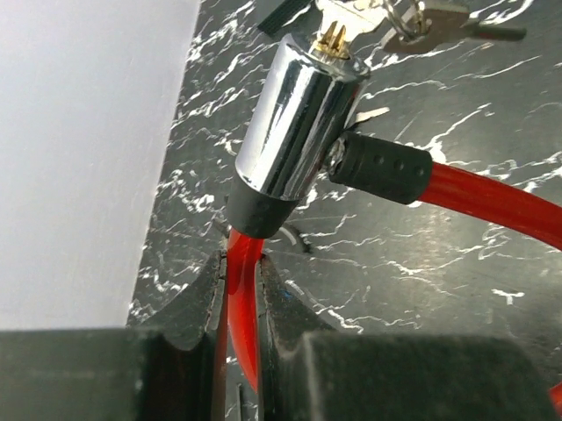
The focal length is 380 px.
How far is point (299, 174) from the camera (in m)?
0.107
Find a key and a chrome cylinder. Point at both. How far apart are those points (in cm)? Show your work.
Key: pixel (447, 25), depth: about 9.0 cm
Chrome cylinder: pixel (313, 89), depth: about 9.3 cm
Gap across the image: about 3.5 cm
Depth gap = 9.3 - 9.0 = 0.3 cm
Straight-line distance = sqrt(gap across the image^2 + depth gap^2) = sqrt(3.5^2 + 0.3^2) = 3.5 cm
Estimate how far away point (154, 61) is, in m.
0.697
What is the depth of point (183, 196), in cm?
60.5
